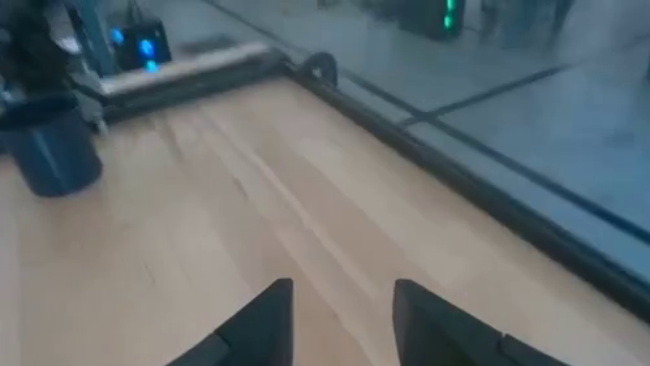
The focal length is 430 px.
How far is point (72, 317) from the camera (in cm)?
36.4
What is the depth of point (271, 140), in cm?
57.1
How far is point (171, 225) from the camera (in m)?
0.449
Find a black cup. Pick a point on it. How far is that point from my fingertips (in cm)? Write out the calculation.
Where the fingertips would meet: at (344, 307), depth ≈ 10.9 cm
Black cup: at (42, 128), depth ≈ 44.9 cm
Forward = object depth − fingertip depth = 44.9 − 10.9 = 34.0 cm
Right of the fingertips ≈ -28.9 cm
Down from the fingertips ≈ -13.3 cm
Distance = √(forward² + right² + down²) = √(34.0² + (-28.9)² + (-13.3)²) = 46.6 cm
